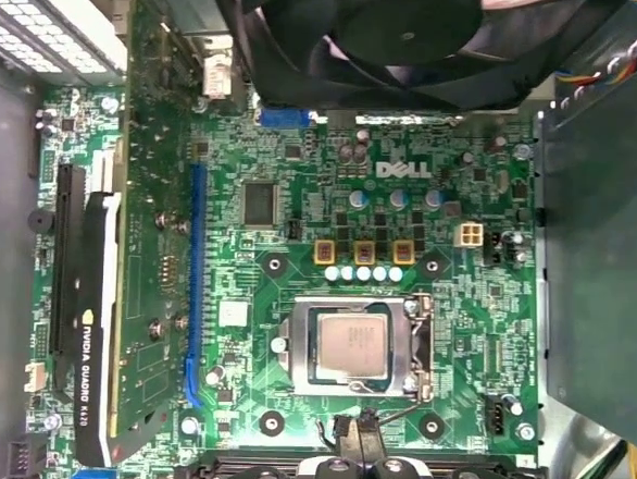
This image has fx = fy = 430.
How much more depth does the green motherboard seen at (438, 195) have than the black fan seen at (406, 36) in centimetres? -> 8.5
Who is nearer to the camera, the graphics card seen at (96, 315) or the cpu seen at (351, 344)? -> graphics card
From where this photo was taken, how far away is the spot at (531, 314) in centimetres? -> 20.0
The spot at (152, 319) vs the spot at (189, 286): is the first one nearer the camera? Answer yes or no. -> yes
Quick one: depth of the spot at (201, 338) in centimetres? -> 20.4
